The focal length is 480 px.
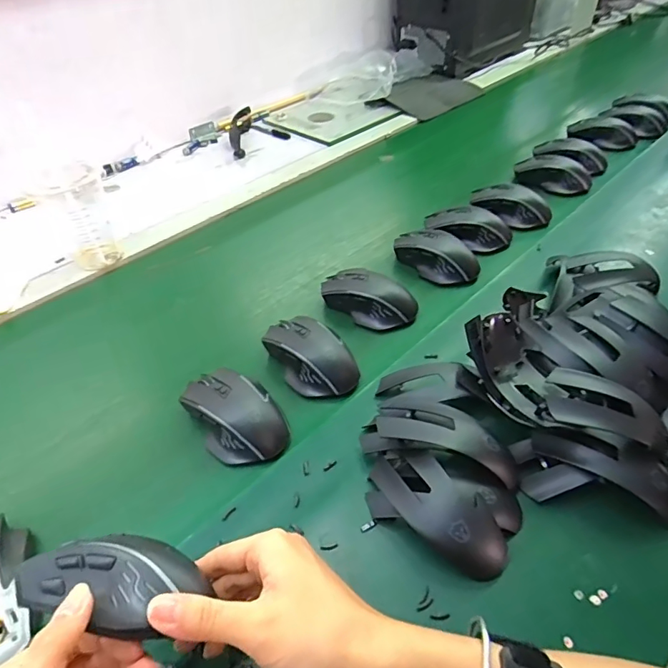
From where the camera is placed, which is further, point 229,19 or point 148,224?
point 229,19

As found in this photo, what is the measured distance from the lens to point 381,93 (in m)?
1.012

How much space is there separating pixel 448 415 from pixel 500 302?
183mm

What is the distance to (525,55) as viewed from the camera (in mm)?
1248

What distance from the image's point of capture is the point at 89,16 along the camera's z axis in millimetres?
742

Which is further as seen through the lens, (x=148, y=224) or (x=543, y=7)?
(x=543, y=7)

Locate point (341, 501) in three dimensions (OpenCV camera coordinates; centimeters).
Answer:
(0.6, 13.9, 39.5)

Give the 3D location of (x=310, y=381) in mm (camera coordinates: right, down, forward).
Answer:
(-24, 48, 482)

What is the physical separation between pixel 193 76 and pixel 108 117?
183 mm

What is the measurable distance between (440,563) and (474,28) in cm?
119.3

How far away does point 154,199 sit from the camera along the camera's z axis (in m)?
0.805

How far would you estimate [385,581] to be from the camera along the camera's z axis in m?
0.351

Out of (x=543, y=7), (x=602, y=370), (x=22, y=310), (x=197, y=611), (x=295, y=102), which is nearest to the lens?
(x=197, y=611)

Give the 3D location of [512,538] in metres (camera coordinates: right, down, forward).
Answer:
(0.139, 0.159, 0.370)

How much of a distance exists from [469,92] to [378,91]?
0.787 feet

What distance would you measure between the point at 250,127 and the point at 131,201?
0.334 meters

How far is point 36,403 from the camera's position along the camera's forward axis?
616mm

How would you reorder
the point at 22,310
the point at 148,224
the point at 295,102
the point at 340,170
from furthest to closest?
the point at 295,102, the point at 340,170, the point at 148,224, the point at 22,310

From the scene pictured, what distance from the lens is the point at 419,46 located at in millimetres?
1153

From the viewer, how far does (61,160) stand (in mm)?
818

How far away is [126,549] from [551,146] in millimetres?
868

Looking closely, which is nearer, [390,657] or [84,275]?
[390,657]

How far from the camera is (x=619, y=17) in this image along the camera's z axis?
148.5cm
